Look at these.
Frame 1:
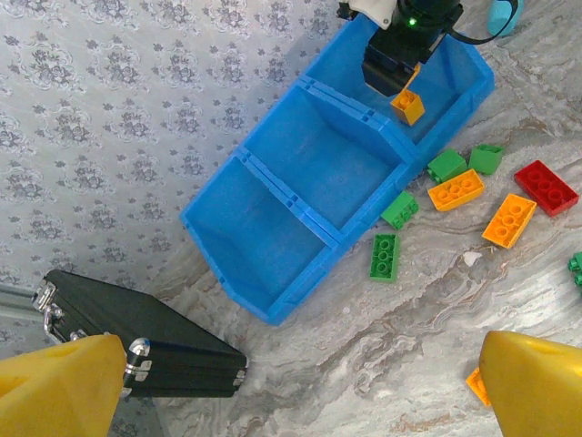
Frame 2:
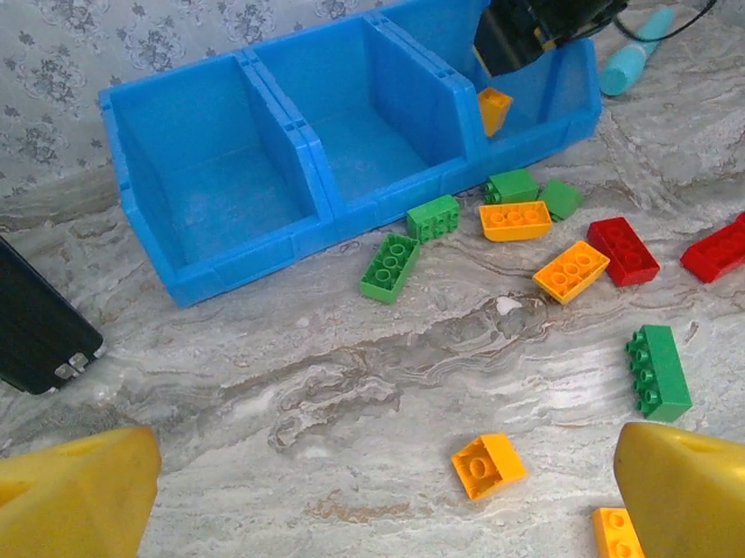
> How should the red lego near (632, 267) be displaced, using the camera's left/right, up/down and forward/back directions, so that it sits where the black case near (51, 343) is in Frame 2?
Left 46.6 cm / down 5.9 cm / back 4.8 cm.
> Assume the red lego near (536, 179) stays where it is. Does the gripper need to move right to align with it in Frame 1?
Yes.
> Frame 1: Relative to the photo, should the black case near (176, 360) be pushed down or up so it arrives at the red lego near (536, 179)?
Up.
